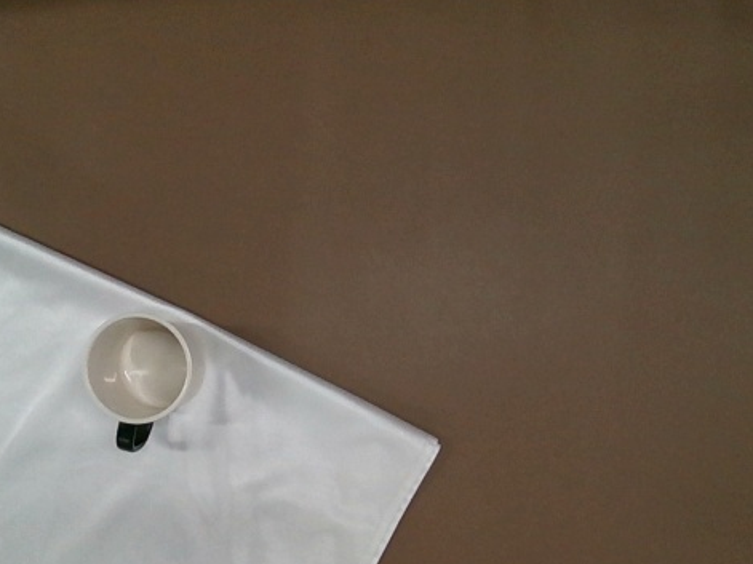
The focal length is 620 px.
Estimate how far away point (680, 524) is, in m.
0.607
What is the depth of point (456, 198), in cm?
60.4
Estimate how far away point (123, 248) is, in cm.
60.8
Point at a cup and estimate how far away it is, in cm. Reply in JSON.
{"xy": [138, 374], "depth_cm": 60.7}
